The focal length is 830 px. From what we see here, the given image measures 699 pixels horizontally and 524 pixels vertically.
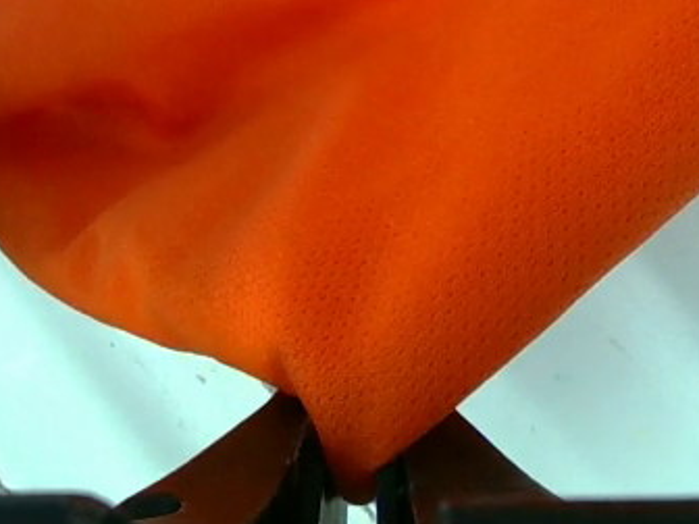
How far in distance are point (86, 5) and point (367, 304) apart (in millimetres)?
113

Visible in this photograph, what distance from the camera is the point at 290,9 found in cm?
17.2

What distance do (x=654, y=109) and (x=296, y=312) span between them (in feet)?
0.191

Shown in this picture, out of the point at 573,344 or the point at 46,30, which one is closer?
the point at 46,30

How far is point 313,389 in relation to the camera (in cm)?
10.5

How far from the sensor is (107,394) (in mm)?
539

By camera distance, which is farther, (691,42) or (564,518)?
(691,42)

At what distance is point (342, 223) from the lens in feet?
0.384

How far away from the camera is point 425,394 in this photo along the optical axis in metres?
0.104

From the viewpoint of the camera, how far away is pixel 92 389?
54.9cm

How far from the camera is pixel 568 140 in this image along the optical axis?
11.3 cm

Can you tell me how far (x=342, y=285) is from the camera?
0.367 feet

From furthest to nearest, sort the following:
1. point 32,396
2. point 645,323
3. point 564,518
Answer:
point 32,396 > point 645,323 > point 564,518

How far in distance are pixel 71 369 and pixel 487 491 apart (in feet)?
1.696

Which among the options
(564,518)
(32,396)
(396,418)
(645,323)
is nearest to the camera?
(564,518)

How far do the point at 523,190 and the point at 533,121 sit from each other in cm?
1.2

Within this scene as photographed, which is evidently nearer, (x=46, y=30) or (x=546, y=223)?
(x=546, y=223)

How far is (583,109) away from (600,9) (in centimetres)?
2.2

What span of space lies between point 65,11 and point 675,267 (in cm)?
18.3

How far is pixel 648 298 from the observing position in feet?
0.842

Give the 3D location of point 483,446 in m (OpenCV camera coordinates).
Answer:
(0.015, 0.020, 0.091)

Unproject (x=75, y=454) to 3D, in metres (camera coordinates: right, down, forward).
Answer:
(-0.202, 0.143, 0.626)

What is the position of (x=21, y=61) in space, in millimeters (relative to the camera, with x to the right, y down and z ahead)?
(-72, -44, 184)
